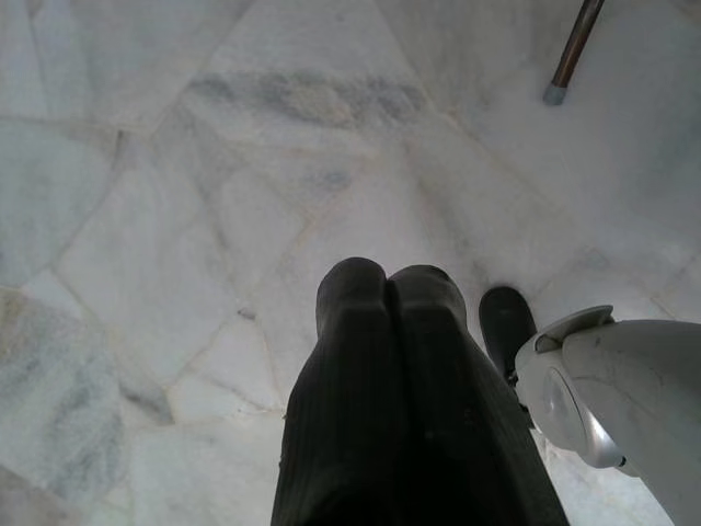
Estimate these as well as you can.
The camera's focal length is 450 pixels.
- How far do you reckon the point at (196, 362) is from the point at (142, 395)? Report lengths in cm. No need to be exact.
- Close to 12 cm.
- How far do you reckon the point at (157, 380) is from the point at (289, 109)? Report lengths in cm. No need to be exact.
- Close to 48 cm.
- How far do you reckon the point at (682, 237) is from the point at (111, 91)? Report lengths in cm. No need to be exact.
- Close to 89 cm.
